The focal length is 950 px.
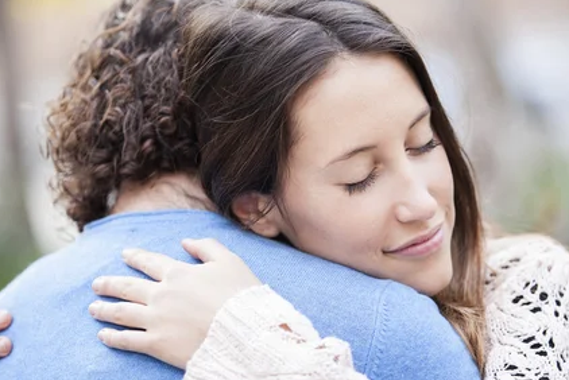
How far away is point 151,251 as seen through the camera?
5.64 feet

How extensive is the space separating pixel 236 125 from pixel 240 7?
24 centimetres

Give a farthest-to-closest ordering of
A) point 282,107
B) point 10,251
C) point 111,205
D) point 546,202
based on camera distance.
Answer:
point 10,251 → point 546,202 → point 111,205 → point 282,107

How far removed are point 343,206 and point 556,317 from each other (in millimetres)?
464

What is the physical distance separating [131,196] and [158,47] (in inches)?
12.5

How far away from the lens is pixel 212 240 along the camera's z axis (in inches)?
66.6

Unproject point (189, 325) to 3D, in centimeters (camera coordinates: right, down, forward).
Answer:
(-16, 22, 158)

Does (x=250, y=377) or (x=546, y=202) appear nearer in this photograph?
(x=250, y=377)

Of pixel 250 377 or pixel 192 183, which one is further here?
pixel 192 183

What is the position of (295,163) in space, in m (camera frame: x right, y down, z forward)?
(0.02, -0.05, 1.79)

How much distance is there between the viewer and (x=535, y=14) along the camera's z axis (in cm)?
2581

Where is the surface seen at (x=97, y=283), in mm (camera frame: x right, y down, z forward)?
(-328, 165, 1673)

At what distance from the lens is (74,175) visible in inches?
83.6

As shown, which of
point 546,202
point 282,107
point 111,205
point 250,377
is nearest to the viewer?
point 250,377

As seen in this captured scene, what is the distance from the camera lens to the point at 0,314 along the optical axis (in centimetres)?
177

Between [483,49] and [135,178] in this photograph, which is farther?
[483,49]

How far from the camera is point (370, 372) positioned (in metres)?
1.52

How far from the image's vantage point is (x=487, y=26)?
6933 mm

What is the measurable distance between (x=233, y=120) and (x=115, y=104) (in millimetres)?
338

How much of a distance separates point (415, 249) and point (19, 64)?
23.6 ft

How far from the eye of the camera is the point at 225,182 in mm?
1799

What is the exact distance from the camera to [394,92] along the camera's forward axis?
178 cm

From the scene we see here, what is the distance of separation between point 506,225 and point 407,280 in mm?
2280
